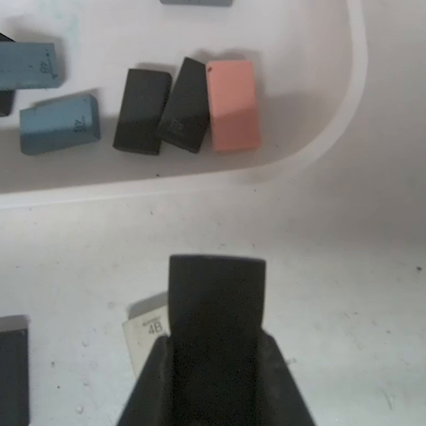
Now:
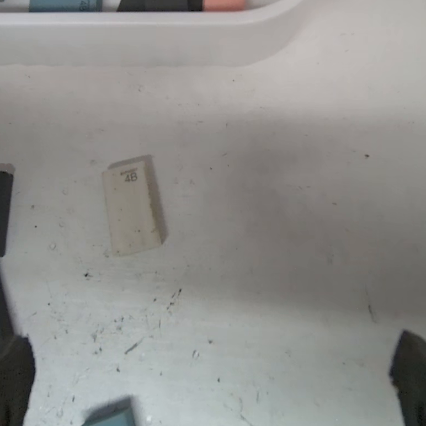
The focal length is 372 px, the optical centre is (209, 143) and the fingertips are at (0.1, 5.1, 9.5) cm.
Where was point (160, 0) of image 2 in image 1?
[162, 112]
